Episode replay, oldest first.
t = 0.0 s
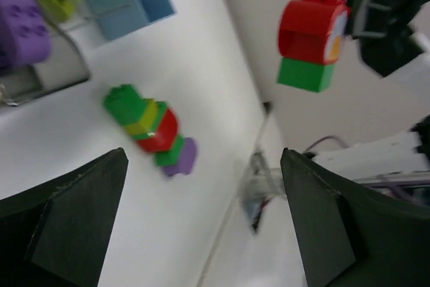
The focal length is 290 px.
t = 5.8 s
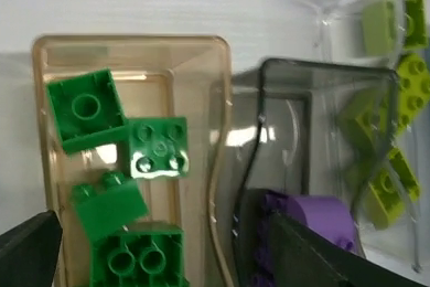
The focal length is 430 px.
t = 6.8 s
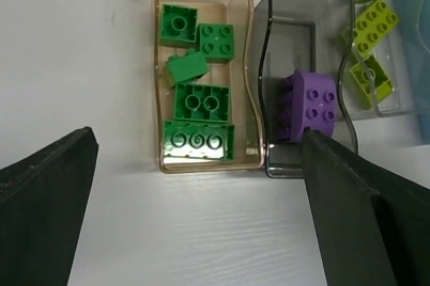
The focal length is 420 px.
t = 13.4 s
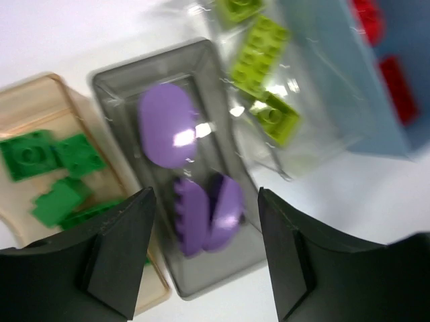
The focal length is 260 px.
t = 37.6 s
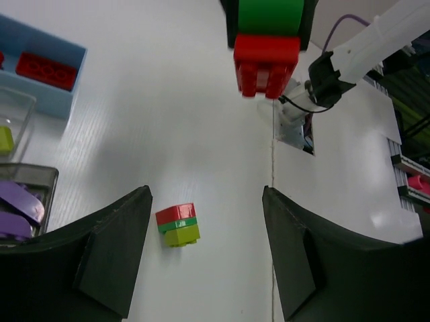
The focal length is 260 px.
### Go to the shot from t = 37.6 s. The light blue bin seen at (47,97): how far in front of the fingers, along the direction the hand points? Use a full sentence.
The axial distance from the jaws to the light blue bin seen at (47,97) is 179 mm.

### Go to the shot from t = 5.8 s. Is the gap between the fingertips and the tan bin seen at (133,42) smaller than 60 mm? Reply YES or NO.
NO.

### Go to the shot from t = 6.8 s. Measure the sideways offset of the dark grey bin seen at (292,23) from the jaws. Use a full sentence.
Lining my fingers up with the dark grey bin seen at (292,23) takes a sideways move of 85 mm to the right.

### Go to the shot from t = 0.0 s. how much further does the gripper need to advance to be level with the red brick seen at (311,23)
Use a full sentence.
The forward offset of the red brick seen at (311,23) from the gripper's fingertips along the tool axis is 75 mm.

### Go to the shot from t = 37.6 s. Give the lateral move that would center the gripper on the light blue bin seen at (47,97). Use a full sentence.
Laterally, the light blue bin seen at (47,97) lies away from the gripper tips by 195 mm to the left.

